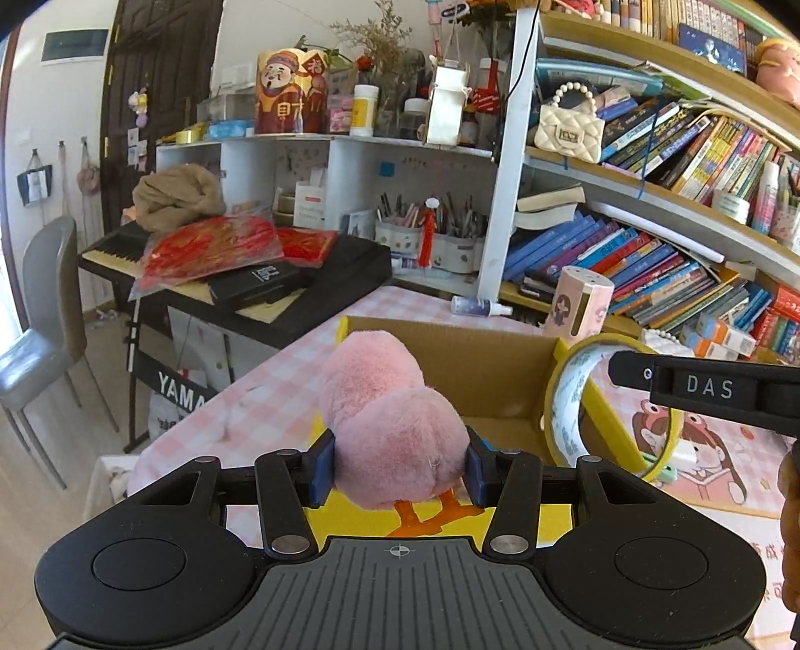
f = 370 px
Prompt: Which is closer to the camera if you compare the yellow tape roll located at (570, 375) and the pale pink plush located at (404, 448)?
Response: The nearer one is the pale pink plush.

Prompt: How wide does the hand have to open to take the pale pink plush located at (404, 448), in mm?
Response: About 44 mm, judging by the image.

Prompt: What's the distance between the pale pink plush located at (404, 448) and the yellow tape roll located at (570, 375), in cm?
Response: About 12.8 cm, straight-line.

